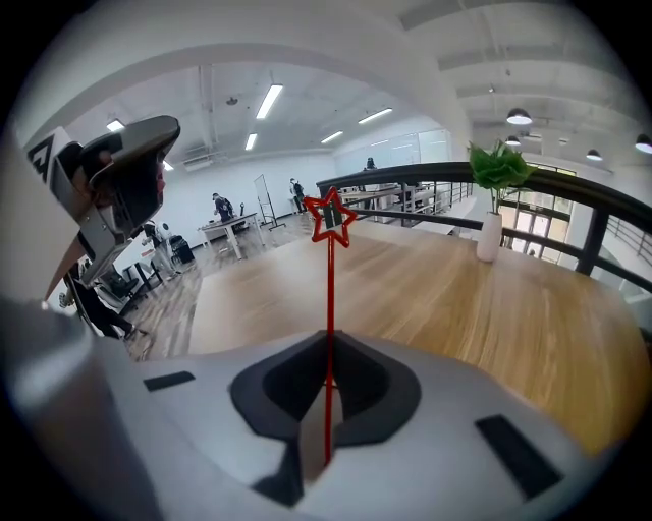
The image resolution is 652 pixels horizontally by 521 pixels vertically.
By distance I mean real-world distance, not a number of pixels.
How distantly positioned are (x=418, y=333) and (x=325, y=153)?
8070mm

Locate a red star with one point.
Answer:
(329,220)

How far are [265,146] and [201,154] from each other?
247.7 cm

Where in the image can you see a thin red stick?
(329, 295)

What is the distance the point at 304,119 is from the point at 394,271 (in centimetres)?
630.9

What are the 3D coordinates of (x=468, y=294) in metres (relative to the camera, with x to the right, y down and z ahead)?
(0.292, 0.079, 0.250)

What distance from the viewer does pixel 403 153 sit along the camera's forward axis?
4445 mm

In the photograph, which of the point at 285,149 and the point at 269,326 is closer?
the point at 269,326

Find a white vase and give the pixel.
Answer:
(489, 238)

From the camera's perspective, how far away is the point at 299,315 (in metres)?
0.305

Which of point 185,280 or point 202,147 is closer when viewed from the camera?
point 185,280

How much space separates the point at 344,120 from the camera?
473.9 centimetres

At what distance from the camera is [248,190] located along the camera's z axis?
5.509 metres

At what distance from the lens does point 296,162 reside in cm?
605.0

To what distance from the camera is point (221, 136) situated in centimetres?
373.2

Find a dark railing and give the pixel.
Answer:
(571, 188)

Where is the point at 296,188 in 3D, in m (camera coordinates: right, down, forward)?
(-1.331, -2.889, 6.109)

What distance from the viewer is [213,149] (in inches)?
162.99

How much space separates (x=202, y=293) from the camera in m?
0.447

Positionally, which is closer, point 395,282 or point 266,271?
point 395,282

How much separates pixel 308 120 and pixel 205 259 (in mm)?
5698
